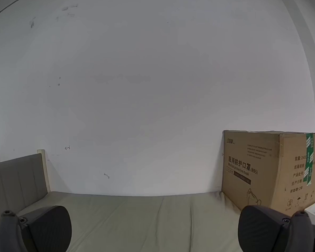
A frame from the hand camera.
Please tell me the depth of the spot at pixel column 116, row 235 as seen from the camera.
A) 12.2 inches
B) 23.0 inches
B) 23.0 inches
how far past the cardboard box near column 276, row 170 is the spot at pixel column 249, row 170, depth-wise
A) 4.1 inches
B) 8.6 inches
B) 8.6 inches
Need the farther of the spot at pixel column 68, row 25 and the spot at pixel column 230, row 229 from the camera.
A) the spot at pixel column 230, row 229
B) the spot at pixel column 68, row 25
B) the spot at pixel column 68, row 25
